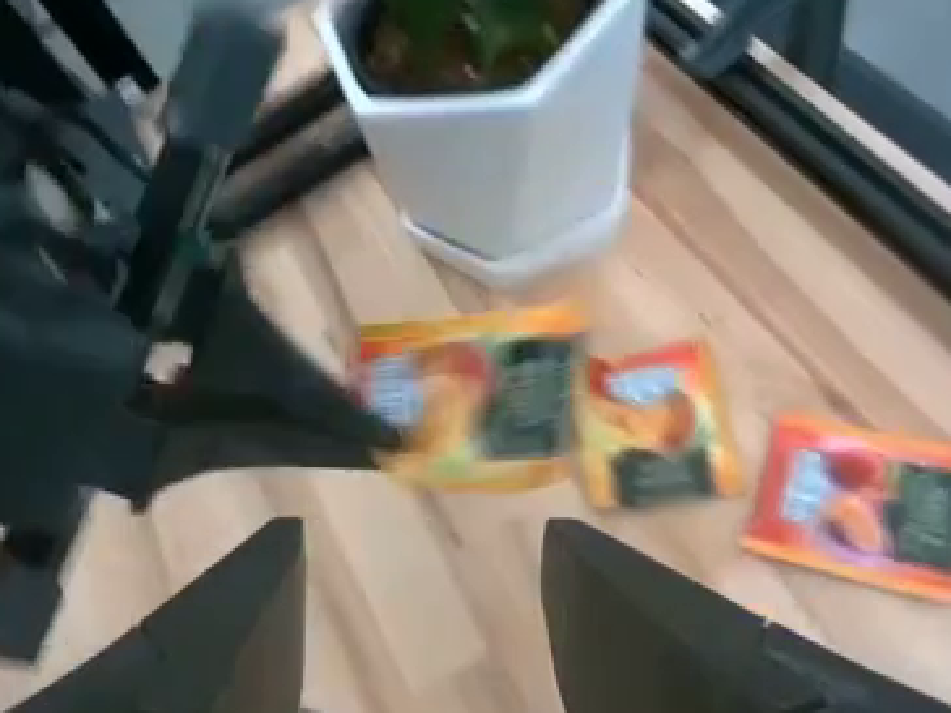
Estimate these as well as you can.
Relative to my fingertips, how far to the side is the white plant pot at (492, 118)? Right 4.5 centimetres
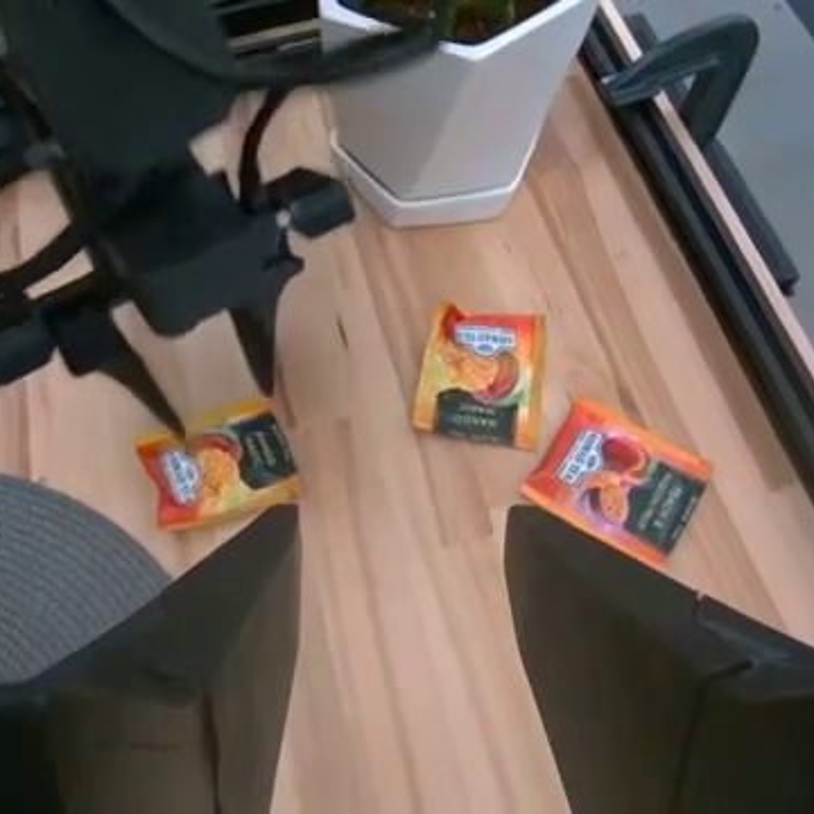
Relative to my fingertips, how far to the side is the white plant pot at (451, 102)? Right 4.1 centimetres
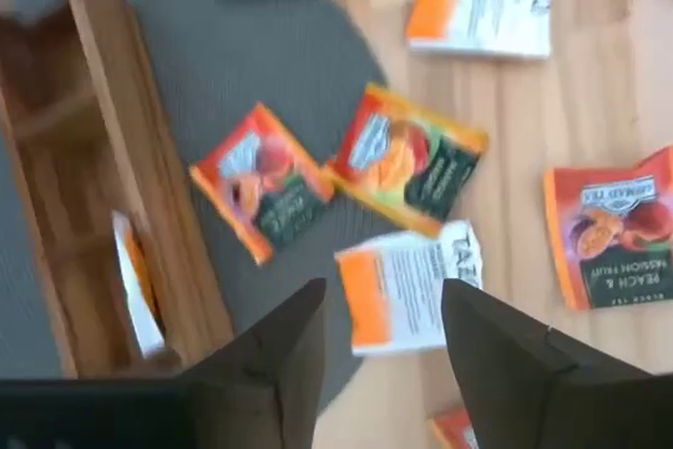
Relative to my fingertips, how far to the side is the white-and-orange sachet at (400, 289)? Right 1.7 centimetres
